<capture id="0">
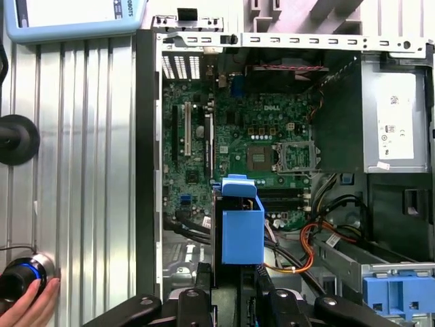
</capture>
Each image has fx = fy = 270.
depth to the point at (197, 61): 0.364 metres
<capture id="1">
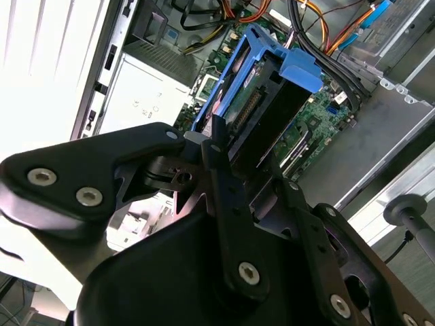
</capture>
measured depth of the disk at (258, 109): 0.131 metres
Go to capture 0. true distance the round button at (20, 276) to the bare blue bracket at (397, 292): 0.505 metres
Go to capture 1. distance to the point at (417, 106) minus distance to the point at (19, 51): -0.124 metres
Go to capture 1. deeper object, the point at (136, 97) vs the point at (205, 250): The point at (136, 97)
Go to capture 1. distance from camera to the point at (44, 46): 0.428 metres
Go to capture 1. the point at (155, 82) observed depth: 0.291 metres
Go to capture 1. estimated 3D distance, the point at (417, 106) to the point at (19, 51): 0.580 metres
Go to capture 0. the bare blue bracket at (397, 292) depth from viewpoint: 0.299 metres
